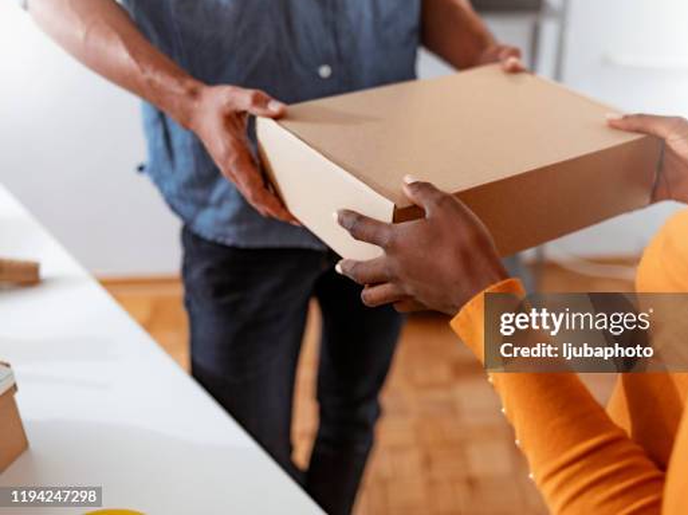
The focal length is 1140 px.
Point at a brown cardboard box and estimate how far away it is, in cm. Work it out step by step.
Pixel: (463, 154)
Edges: (262, 154), (656, 158)
Size in pixels = sqrt((656 - 262)**2 + (158 - 154)**2) = 394 px
True size ~ 40.0 cm
Distance = focal length * true size / size in pixels = 1140 * 40.0 / 394 = 115.7 cm
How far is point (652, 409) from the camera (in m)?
1.02
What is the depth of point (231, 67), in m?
1.35
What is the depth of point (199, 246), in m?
1.45
